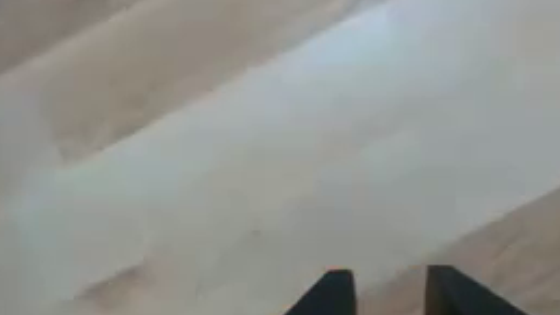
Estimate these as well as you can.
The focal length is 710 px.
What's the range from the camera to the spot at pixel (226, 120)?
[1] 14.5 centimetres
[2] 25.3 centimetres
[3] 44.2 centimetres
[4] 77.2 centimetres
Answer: [2] 25.3 centimetres
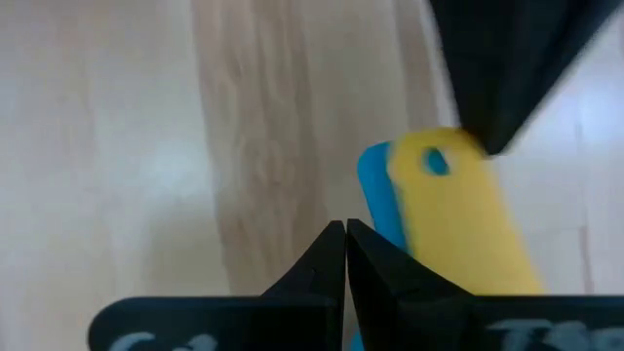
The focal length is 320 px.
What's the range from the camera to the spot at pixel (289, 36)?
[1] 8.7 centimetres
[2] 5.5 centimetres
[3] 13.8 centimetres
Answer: [3] 13.8 centimetres
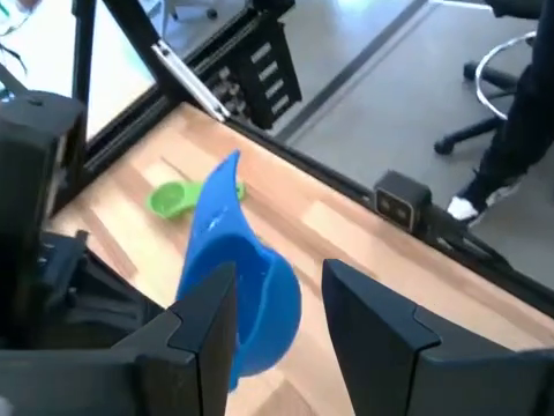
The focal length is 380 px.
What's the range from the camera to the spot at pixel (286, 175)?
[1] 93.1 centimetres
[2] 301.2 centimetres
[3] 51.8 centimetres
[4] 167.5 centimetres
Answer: [3] 51.8 centimetres
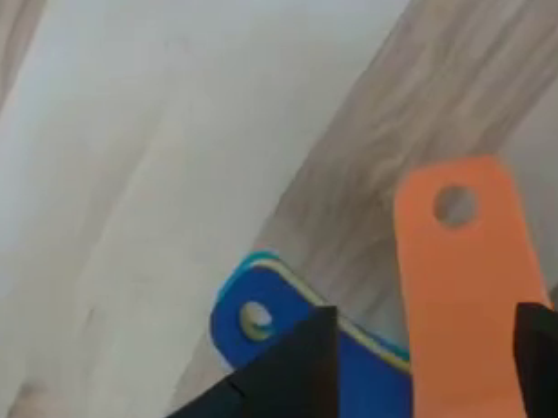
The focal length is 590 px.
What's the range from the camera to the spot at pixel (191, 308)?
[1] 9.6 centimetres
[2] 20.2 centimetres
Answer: [2] 20.2 centimetres
